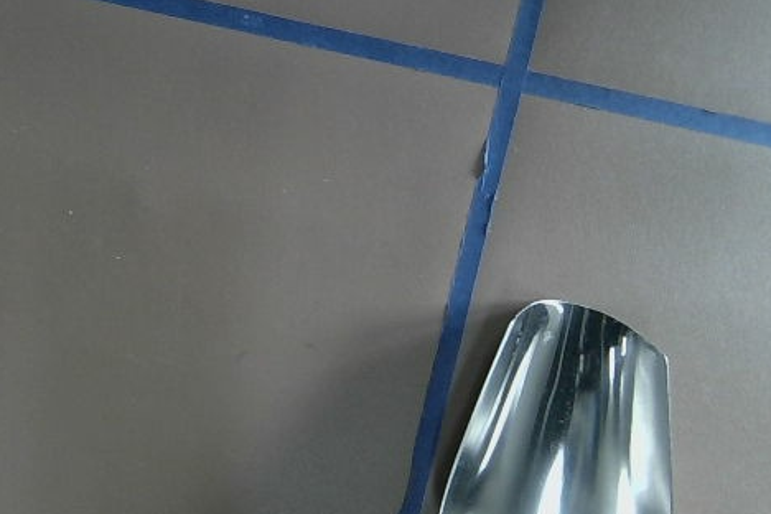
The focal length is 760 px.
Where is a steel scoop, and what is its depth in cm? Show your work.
Position in the image: (556, 509)
Edge pixels: (450, 478), (669, 478)
Size in the image = 669 - 450 = 219 px
Actual size ≈ 9.4 cm
Distance = focal length * actual size / size in the image = 760 * 9.4 / 219 = 32.6 cm
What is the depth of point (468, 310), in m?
0.348
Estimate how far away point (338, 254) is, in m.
0.348
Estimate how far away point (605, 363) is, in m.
0.331
